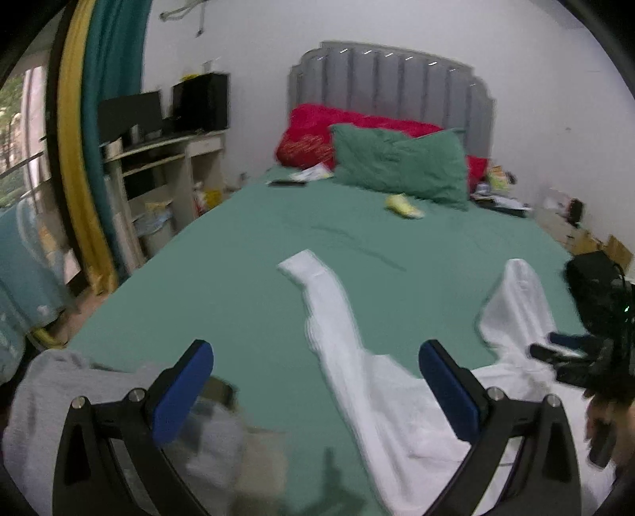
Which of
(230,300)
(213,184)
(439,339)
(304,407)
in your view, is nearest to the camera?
(304,407)

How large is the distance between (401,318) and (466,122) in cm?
169.5

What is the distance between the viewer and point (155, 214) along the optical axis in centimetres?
120.0

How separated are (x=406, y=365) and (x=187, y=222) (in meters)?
1.630

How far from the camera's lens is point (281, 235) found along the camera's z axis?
1.947ft

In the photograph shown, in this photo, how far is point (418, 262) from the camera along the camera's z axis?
0.515 metres

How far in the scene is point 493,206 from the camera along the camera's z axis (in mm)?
927

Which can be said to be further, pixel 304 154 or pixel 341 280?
pixel 304 154

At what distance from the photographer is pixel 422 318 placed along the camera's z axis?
1.228 ft

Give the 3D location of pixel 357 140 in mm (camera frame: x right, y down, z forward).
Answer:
(200, -605, 1017)

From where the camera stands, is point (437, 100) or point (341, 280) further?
point (437, 100)

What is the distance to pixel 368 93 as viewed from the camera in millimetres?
1287

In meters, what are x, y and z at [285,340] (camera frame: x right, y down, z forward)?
(-0.042, 0.100, 0.334)

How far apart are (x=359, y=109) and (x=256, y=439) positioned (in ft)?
5.726

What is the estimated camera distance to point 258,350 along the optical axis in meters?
0.316

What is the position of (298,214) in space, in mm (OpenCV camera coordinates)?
(-50, -165, 709)

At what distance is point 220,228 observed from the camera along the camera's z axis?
62.4cm

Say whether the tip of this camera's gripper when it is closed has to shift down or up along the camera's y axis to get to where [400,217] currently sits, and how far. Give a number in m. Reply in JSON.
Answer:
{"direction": "up", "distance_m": 0.202}

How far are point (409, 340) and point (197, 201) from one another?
1.599m

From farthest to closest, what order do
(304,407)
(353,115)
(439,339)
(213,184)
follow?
(213,184) → (353,115) → (439,339) → (304,407)

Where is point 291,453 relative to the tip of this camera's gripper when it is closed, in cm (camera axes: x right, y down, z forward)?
(-2.5, 15.8, 7.2)

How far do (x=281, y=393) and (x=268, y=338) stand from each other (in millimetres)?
90

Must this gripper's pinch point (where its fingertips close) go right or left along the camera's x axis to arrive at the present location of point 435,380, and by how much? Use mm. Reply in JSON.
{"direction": "right", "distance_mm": 51}

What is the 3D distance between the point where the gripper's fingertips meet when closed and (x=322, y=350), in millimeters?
201

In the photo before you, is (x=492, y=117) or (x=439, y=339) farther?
(x=492, y=117)

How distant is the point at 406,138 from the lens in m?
0.959

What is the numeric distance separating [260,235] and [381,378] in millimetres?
445
